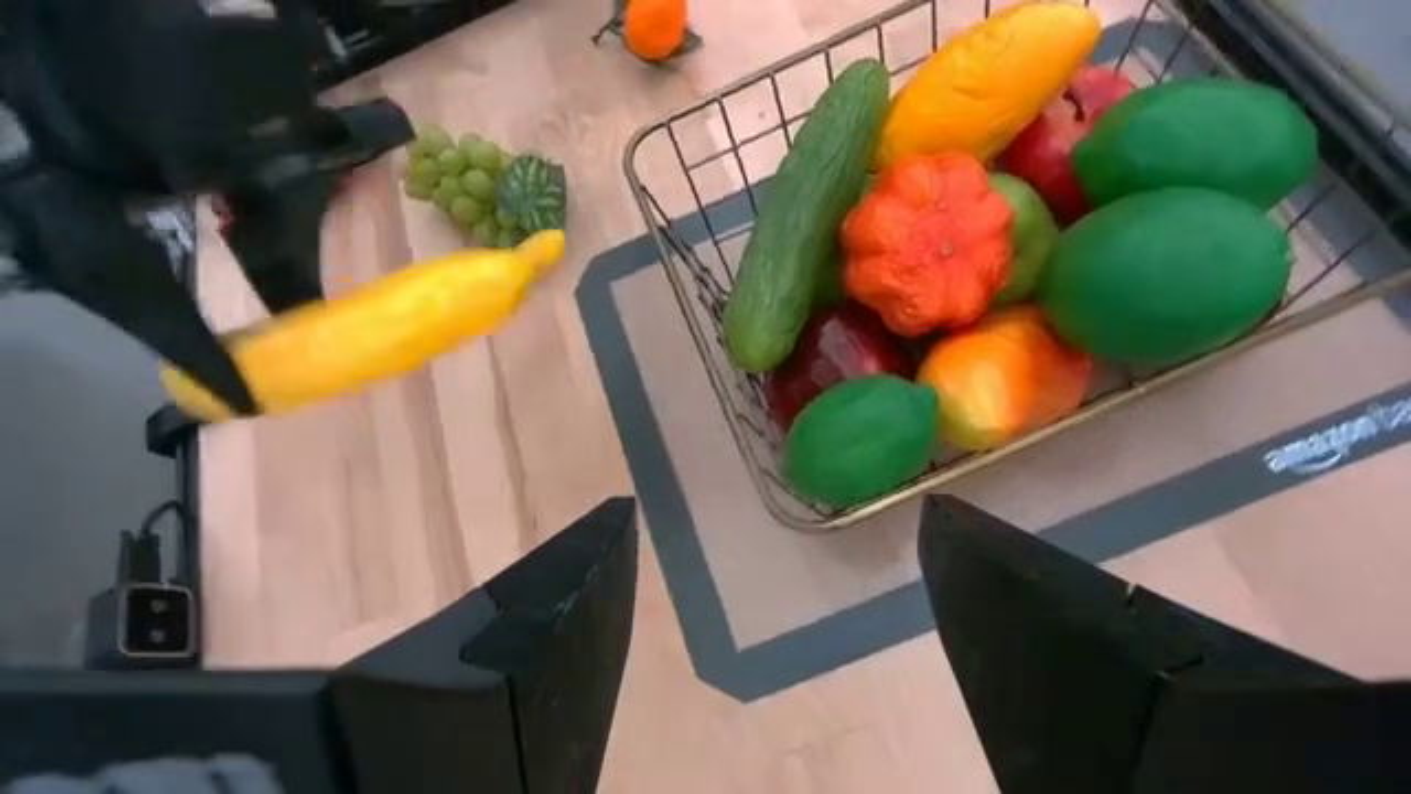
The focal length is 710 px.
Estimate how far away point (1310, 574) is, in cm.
32.2
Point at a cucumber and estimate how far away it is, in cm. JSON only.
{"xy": [805, 181], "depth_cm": 33.2}
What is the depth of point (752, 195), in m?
0.469
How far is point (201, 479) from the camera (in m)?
0.489
